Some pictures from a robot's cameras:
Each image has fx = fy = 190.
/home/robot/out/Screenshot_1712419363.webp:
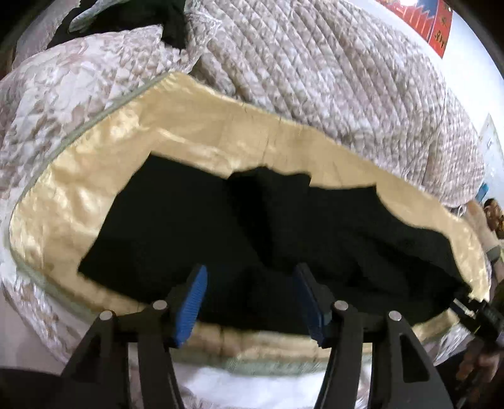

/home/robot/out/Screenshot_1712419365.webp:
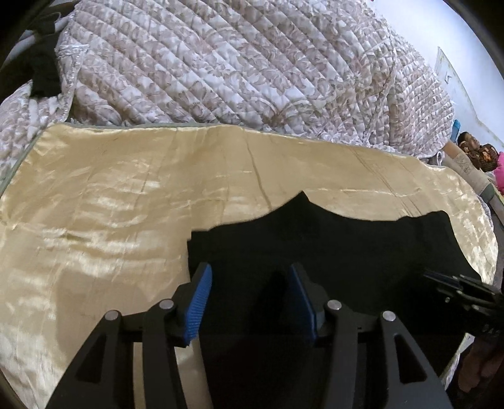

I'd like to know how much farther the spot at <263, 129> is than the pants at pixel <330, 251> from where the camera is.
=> about 9.1 inches
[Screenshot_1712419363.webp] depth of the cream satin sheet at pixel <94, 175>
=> about 6.0 inches
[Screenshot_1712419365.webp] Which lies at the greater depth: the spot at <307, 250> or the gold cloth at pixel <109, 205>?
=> the gold cloth at pixel <109, 205>
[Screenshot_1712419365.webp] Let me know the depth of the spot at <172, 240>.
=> about 6.3 inches
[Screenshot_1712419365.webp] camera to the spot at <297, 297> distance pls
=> about 3.8 inches
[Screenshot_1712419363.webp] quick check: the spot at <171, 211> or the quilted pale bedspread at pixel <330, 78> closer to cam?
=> the spot at <171, 211>
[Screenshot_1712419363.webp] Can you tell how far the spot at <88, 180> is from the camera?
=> about 5.8 inches
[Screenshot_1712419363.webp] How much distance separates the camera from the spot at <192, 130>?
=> about 10.3 inches
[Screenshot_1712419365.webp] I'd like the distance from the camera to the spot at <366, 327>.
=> about 2.4 inches
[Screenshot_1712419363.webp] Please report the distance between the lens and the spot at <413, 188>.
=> about 17.6 inches
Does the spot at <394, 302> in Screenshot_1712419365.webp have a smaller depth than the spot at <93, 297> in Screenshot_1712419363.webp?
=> no
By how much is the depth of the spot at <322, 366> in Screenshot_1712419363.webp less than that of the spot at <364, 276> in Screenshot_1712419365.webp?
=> 1.0 inches
